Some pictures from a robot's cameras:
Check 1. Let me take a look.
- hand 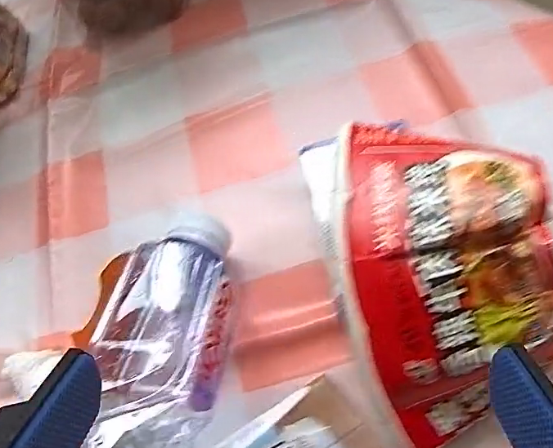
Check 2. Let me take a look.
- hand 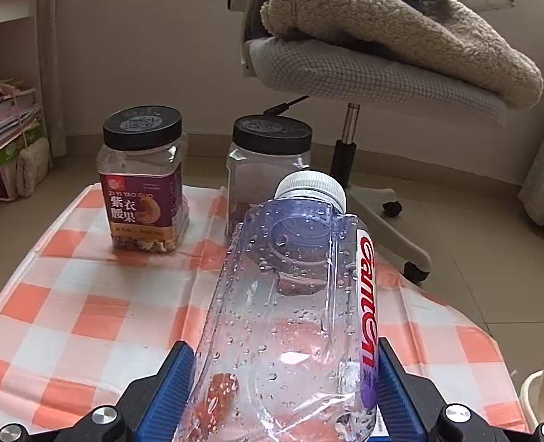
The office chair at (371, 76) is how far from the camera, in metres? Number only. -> 0.43
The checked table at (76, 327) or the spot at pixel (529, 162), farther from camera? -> spot at pixel (529, 162)
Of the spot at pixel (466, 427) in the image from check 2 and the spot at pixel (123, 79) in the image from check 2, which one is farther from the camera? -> spot at pixel (123, 79) in the image from check 2
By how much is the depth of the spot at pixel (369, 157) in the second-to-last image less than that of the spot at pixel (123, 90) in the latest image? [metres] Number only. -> 0.93
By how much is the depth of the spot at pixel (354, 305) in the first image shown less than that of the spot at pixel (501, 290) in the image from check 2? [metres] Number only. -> 0.64
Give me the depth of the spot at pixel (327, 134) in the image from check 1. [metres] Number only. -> 0.28
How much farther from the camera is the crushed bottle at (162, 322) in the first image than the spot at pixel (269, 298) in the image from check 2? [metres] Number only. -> 0.08
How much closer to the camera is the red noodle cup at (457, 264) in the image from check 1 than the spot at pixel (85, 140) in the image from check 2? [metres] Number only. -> 1.04
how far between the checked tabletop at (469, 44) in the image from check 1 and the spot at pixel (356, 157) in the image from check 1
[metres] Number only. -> 0.14
